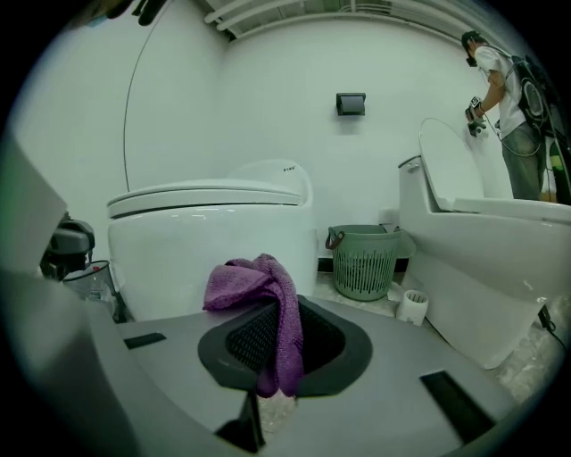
closer to viewer point 236,150 vs point 327,239: Point 327,239.
point 252,128 depth: 0.856 meters.
depth of point 263,166: 0.558 meters.
camera-to-point 285,125 distance: 0.795 meters.
